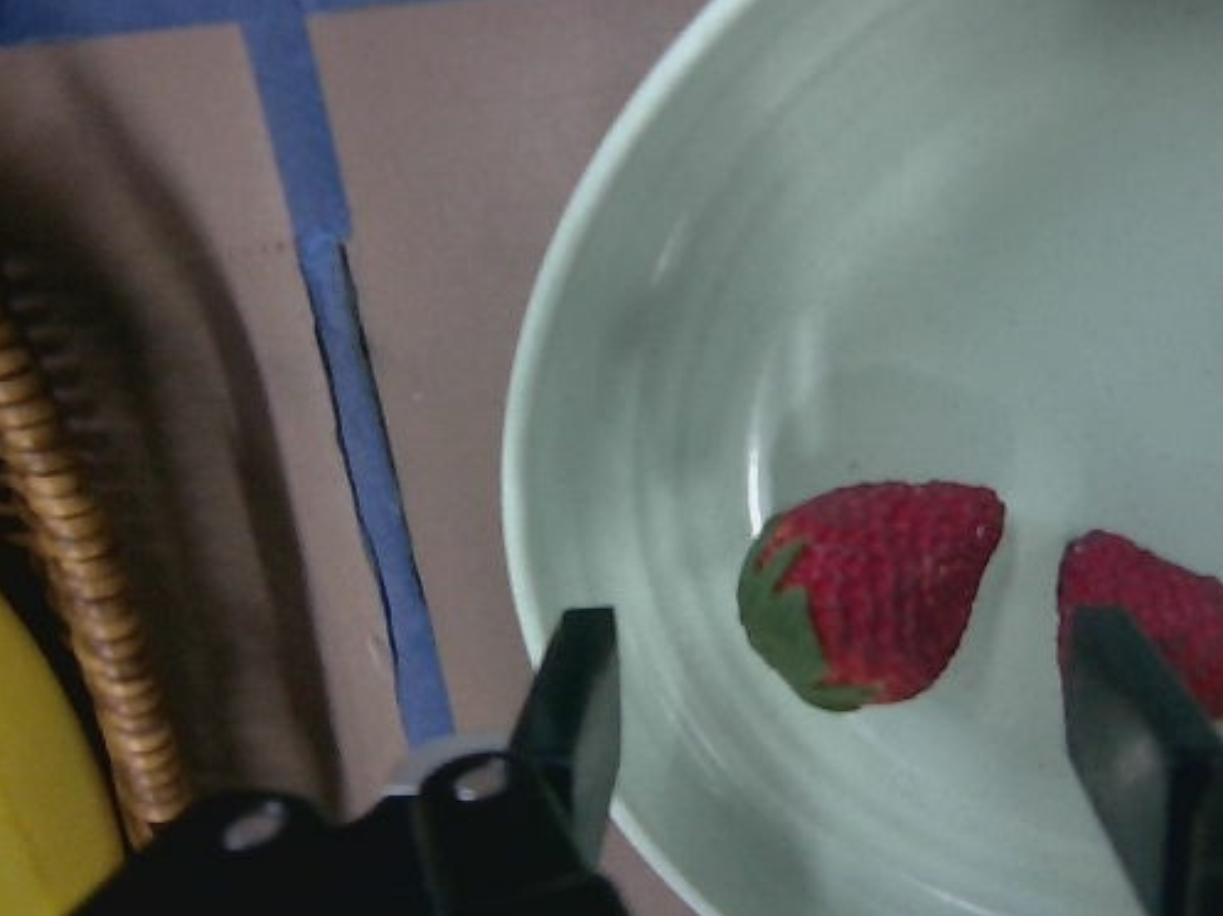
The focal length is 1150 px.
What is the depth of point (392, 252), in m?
0.170
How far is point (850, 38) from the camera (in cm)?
13.8
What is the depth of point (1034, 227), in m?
0.153
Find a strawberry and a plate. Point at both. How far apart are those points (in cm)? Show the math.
Strawberry: at (860, 579), depth ≈ 15.7 cm
Plate: at (1083, 178), depth ≈ 15.0 cm
Gap across the image ≈ 6.1 cm
Depth gap = 15.7 - 15.0 = 0.7 cm
Total distance = sqrt(gap across the image^2 + depth gap^2) = sqrt(6.1^2 + 0.7^2) = 6.1 cm
